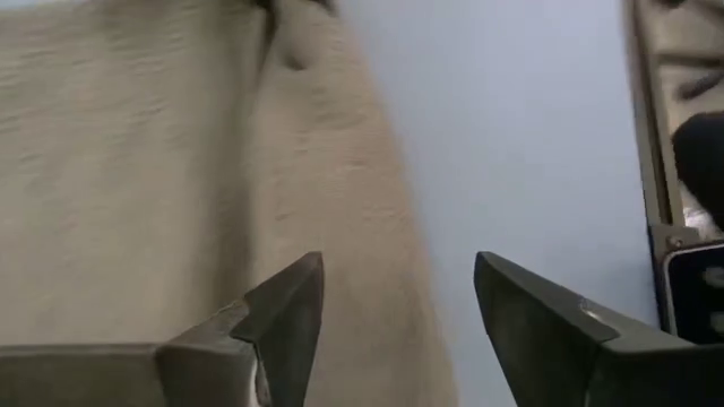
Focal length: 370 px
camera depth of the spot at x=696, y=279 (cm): 16
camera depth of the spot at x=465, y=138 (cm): 20
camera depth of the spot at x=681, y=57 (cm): 23
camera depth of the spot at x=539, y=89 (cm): 21
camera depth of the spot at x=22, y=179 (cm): 16
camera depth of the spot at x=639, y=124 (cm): 21
